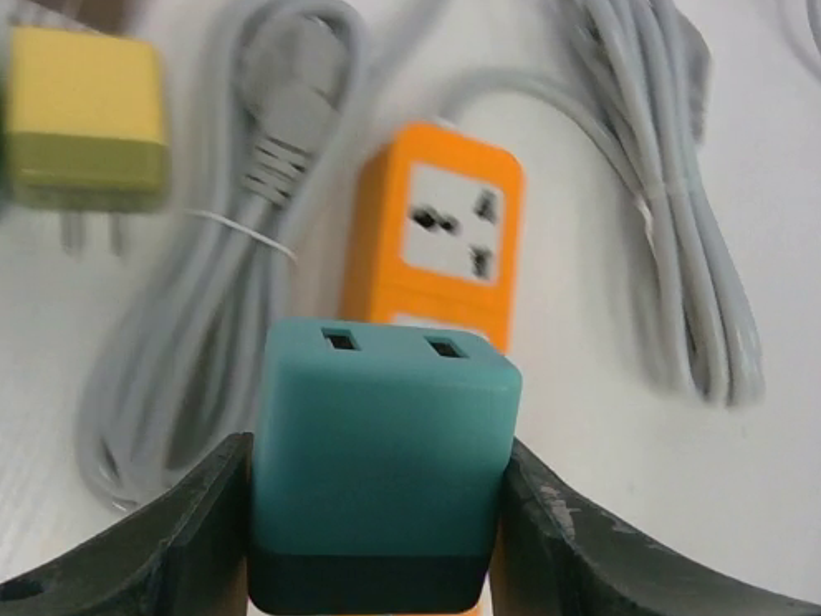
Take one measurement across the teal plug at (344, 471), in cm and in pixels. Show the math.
True size: about 4.0 cm
Edges: (254, 463), (498, 485)
Apparent size = sqrt((498 - 254)^2 + (485 - 463)^2) = 245 px
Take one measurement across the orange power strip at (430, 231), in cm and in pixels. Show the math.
True size: about 5.3 cm
Edges: (356, 218), (516, 246)
Apparent size = sqrt((516 - 356)^2 + (246 - 218)^2) = 162 px
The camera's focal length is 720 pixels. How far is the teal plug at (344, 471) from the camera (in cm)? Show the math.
Depth = focal length * true size / apparent size = 720 * 4.0 / 245 = 11.8 cm
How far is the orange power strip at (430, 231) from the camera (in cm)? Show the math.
Depth = focal length * true size / apparent size = 720 * 5.3 / 162 = 23.6 cm
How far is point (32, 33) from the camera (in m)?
0.191
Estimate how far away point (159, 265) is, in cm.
21.4
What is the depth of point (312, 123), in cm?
20.6
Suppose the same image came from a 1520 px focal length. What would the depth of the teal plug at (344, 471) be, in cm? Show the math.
Depth = focal length * true size / apparent size = 1520 * 4.0 / 245 = 24.8 cm
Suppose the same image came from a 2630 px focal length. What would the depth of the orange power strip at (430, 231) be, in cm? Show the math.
Depth = focal length * true size / apparent size = 2630 * 5.3 / 162 = 86.0 cm
